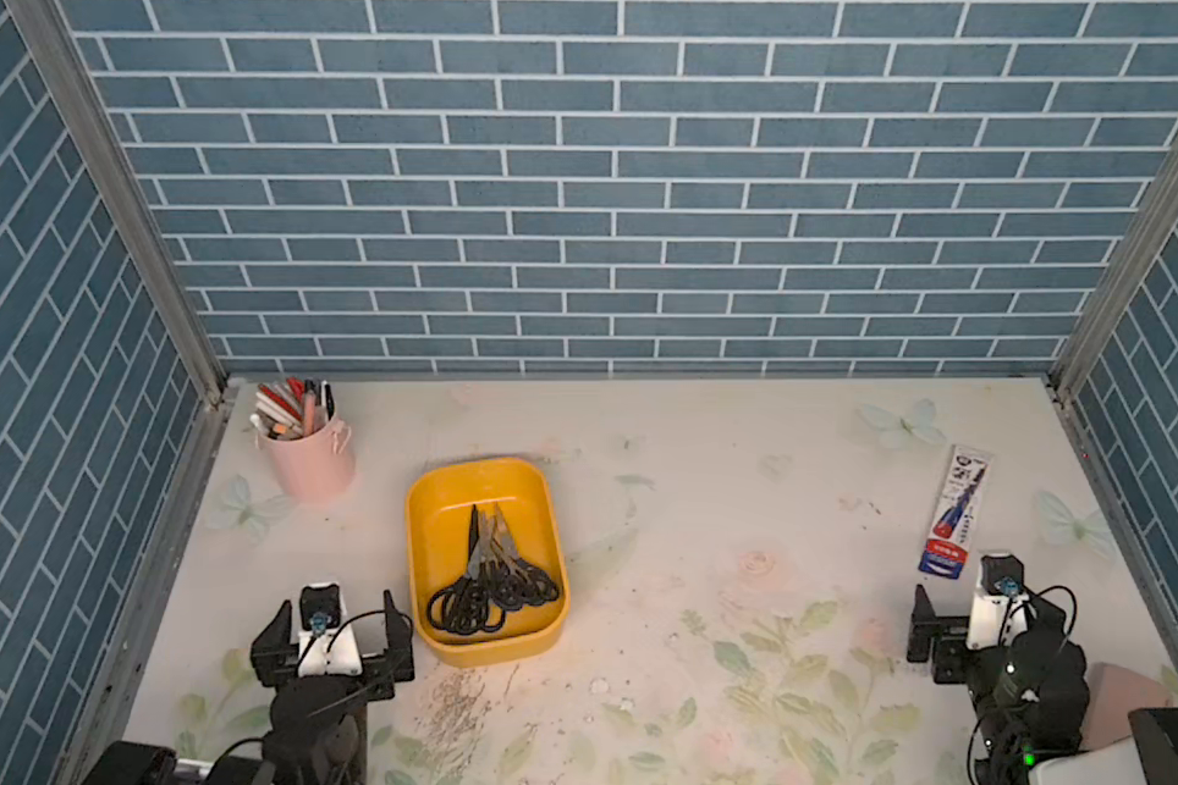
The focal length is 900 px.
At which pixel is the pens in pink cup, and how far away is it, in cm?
(293, 408), 106.3 cm
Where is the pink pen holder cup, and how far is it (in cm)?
(313, 465), 106.3 cm
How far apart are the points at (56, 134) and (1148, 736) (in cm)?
110.2
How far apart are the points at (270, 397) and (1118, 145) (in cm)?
101.0
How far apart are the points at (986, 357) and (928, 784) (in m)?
0.629
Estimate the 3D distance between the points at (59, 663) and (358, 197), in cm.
59.9
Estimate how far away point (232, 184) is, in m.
1.037
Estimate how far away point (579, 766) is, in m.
0.897
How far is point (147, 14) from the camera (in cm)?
89.1
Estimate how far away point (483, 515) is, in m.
1.084
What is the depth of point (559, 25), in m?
0.899
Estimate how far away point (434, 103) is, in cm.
96.2
